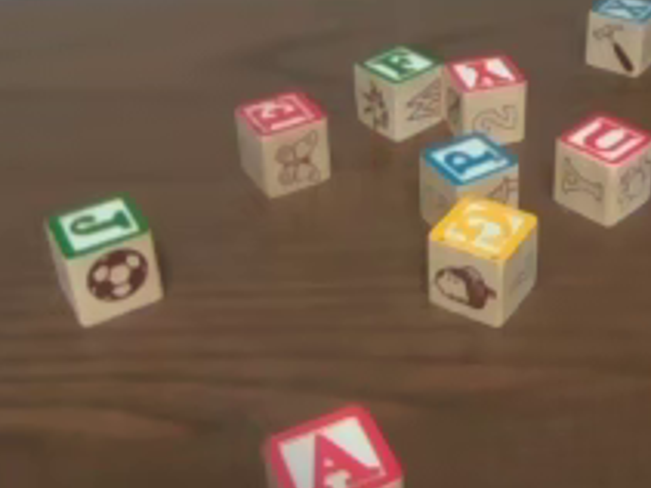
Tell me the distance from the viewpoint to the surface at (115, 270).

Somewhere near 0.369 m.

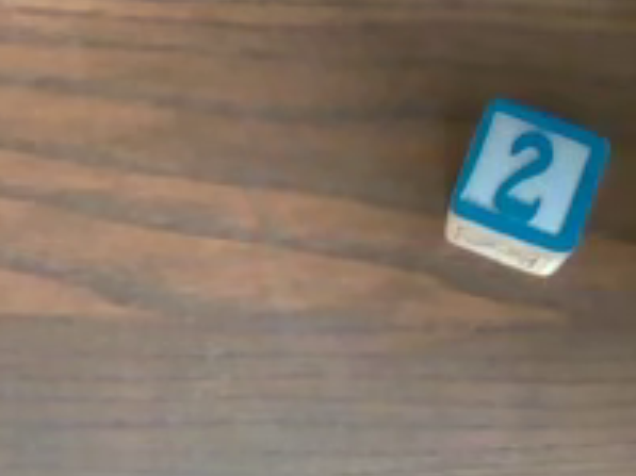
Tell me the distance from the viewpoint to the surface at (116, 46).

Somewhere near 0.278 m.

